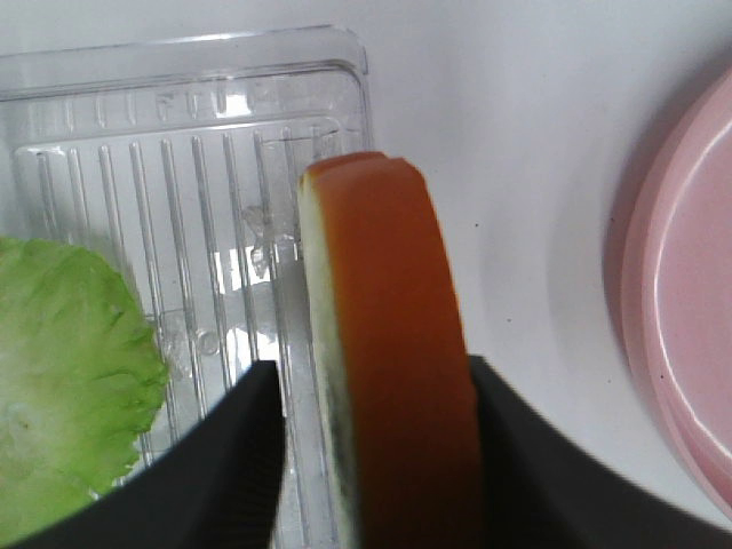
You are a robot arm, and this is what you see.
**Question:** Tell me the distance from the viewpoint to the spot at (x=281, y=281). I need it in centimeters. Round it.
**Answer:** 21

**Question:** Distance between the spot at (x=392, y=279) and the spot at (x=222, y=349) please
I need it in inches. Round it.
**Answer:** 6

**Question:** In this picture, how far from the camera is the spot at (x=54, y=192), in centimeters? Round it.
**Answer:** 21

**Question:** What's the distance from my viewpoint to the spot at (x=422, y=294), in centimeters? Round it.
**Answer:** 8

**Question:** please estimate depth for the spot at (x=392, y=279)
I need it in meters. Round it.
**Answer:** 0.08

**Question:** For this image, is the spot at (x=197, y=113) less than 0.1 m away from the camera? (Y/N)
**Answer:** N

